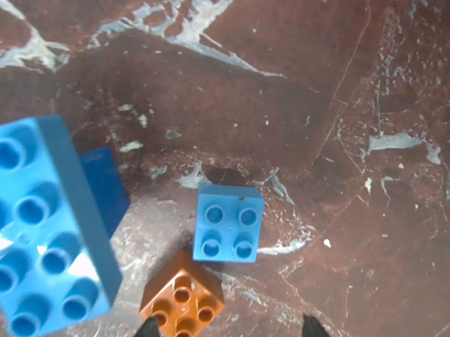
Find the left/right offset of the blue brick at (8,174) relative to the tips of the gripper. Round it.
0.07 meters left or so.

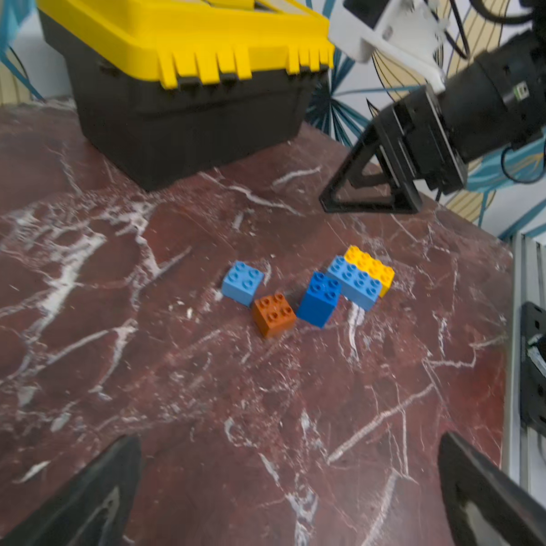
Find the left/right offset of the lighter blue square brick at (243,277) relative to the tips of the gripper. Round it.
0.04 meters left or so.

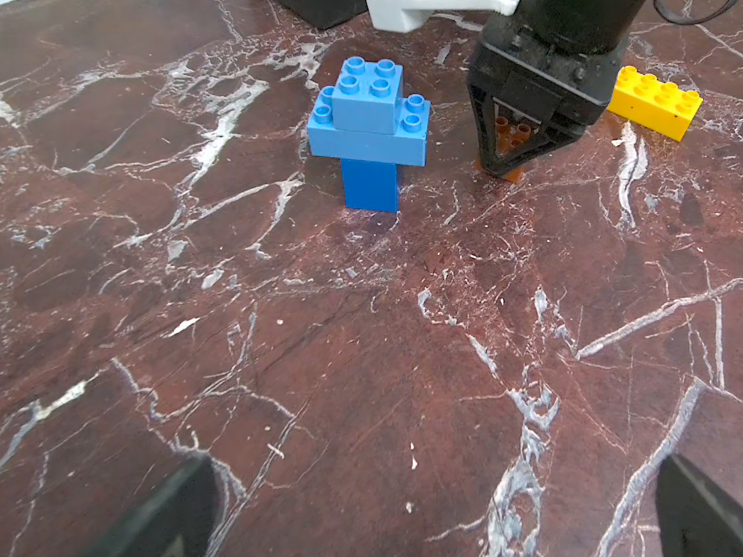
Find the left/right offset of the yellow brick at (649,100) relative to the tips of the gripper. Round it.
0.16 meters right or so.

